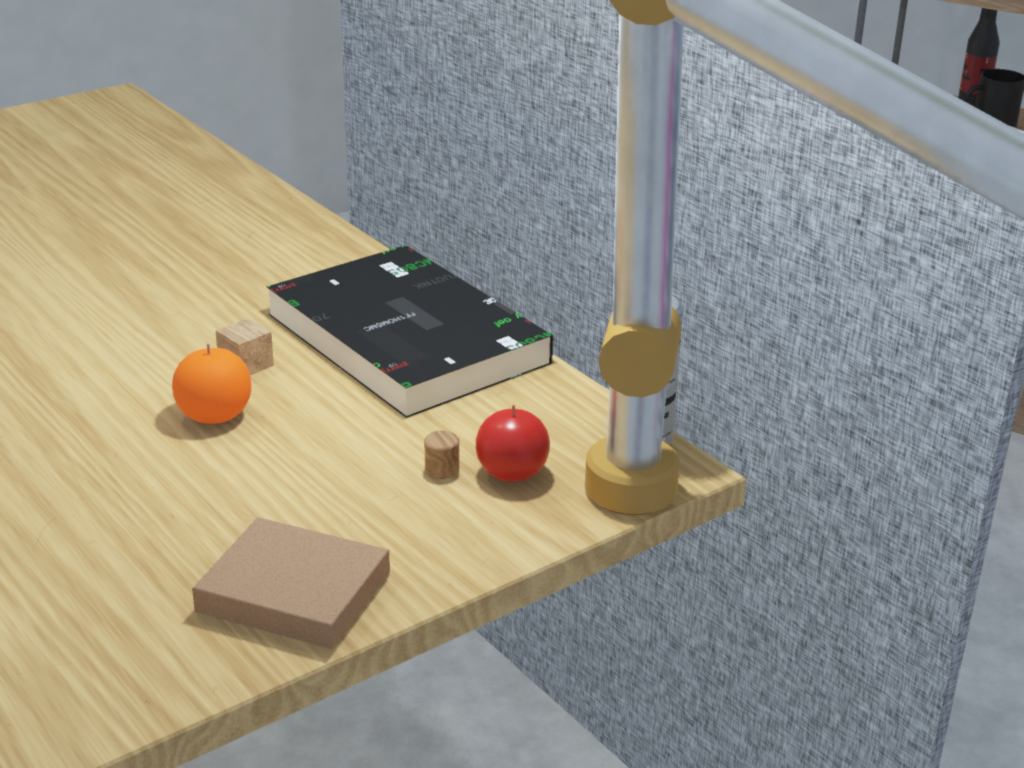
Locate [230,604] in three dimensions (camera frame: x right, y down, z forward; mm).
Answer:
(-200, 157, 1075)

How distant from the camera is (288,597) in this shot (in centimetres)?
107.4

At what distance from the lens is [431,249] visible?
87.89 inches

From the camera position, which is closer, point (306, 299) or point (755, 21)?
point (755, 21)

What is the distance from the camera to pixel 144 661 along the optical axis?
104.6 centimetres

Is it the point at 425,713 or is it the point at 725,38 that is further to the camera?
the point at 425,713

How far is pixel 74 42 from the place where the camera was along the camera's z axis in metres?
3.535

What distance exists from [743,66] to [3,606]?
93.8cm

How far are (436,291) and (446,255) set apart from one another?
736mm

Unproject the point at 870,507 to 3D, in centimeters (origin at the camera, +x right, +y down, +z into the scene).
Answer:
(38.9, 13.4, 164.3)

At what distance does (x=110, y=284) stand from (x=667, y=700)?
0.979 meters

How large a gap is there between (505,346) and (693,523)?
257 millimetres

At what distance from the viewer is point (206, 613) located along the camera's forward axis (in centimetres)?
108.9

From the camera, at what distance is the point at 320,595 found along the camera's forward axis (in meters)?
1.076

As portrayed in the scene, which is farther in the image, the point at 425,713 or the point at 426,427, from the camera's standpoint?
the point at 425,713

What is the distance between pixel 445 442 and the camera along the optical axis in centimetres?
123.9

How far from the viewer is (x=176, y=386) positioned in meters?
1.288
